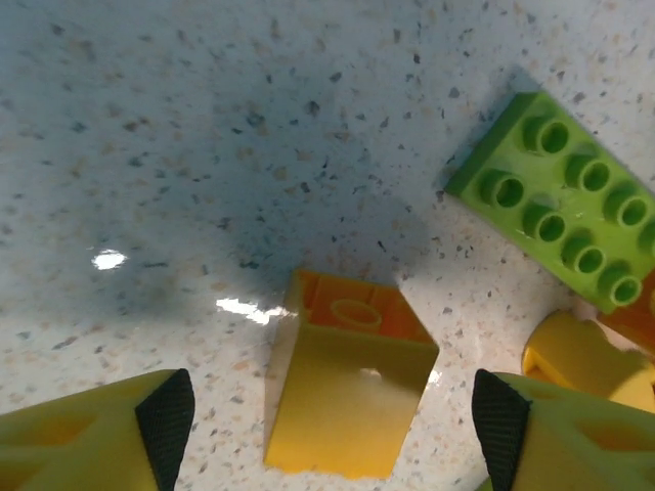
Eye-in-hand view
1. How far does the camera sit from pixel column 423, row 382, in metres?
That's 0.088 m.
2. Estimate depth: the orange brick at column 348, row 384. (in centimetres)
I'd say 8.6 cm.
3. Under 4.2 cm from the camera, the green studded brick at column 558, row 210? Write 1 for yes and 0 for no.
0
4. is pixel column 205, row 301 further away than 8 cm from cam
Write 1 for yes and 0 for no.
1
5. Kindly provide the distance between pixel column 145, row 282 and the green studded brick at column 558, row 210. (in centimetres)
Just about 11.1 cm.
